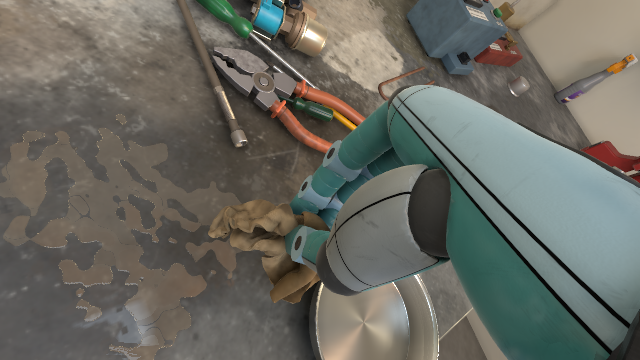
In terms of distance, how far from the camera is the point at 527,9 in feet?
3.62

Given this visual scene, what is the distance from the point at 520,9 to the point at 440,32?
701 mm

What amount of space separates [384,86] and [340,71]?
0.316 feet

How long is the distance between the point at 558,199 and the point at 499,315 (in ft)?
0.09

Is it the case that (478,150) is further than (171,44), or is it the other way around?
(171,44)

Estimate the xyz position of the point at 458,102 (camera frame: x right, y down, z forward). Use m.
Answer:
(0.047, -0.026, 0.103)

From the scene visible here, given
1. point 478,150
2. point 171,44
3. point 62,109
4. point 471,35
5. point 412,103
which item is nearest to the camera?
point 478,150

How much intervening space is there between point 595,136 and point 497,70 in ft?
1.82

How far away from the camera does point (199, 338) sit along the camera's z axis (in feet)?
0.80

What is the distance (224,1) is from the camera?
380 mm

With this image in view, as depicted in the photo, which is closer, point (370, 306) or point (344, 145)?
point (344, 145)

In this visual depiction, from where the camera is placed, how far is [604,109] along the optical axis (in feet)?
3.56

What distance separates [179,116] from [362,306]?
273mm

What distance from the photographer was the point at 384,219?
3.59 inches

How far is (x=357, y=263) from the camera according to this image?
0.345 feet

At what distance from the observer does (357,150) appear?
0.16m

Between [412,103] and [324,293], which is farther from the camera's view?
[324,293]

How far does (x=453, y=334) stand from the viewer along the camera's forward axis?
1.55m

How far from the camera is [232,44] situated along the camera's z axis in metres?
0.39

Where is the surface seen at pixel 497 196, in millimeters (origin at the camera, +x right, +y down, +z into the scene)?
(40, 4, 68)

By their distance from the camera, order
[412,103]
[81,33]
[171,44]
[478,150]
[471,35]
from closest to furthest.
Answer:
[478,150], [412,103], [81,33], [171,44], [471,35]

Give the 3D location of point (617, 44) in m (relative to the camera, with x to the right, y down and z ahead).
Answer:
(1.008, -0.459, 1.033)

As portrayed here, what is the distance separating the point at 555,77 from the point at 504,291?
58.11 inches
